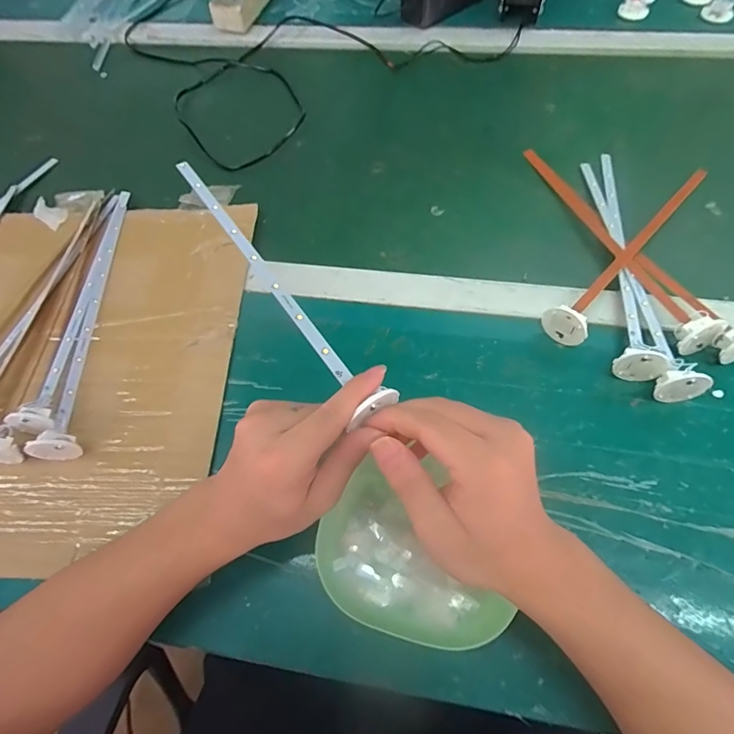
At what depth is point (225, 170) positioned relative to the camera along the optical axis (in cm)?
55.0

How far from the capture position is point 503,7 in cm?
63.2

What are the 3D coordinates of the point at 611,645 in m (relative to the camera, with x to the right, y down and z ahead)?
(0.129, 0.147, 0.240)

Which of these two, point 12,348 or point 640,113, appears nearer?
point 12,348

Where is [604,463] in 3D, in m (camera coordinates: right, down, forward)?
(0.186, 0.076, 0.356)

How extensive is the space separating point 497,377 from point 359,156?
322mm

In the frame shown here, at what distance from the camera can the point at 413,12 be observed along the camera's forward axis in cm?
65.1

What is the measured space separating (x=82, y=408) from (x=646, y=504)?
471 millimetres

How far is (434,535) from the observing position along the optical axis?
23.1cm

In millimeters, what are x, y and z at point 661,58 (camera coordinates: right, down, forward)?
(374, -392, 576)

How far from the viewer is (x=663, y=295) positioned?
408 millimetres

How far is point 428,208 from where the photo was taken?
50.2 centimetres

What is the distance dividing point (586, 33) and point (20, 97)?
2.834 feet

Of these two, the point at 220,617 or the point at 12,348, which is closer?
the point at 220,617

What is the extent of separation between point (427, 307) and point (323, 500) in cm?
22.7

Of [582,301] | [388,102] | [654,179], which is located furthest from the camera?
[388,102]

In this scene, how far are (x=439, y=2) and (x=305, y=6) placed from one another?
0.700 feet

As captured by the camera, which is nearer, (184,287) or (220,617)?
(220,617)

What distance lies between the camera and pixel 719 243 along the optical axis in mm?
454

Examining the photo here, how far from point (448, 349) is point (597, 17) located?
59.3cm

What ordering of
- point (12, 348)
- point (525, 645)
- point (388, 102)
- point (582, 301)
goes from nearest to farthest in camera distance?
point (525, 645)
point (582, 301)
point (12, 348)
point (388, 102)

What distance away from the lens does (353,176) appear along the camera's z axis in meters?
0.52

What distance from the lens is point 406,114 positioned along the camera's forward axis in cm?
57.5
